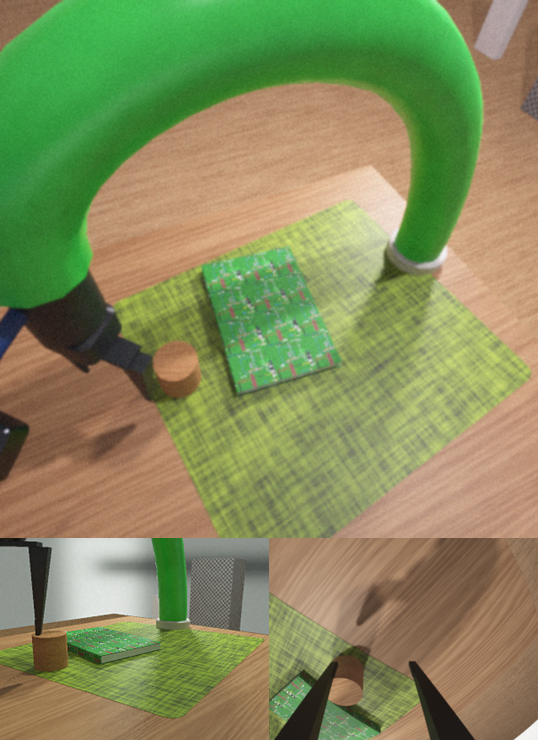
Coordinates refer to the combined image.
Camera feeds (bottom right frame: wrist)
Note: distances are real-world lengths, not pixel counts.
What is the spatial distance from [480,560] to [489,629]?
0.364ft

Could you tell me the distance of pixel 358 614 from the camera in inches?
8.14

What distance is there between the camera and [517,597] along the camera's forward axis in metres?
0.240

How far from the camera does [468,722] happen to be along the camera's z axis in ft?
6.378

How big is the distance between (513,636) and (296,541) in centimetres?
37.5

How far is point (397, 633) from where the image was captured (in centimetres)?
22.9

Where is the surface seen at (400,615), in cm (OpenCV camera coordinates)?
(-0.4, -3.0, 21.8)

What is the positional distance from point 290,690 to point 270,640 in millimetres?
90

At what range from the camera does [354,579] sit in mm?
186

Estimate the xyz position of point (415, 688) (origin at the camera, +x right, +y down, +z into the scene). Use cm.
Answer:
(2.2, 8.4, 28.1)

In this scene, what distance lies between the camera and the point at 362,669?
0.231m

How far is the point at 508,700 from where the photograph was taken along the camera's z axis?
194.1cm

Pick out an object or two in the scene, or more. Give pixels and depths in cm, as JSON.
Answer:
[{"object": "book", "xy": [336, 719], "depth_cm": 27.1}, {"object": "cylinder", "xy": [347, 682], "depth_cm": 18.9}]

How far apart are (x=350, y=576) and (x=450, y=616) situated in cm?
14.3

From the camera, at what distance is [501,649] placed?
28.2 centimetres
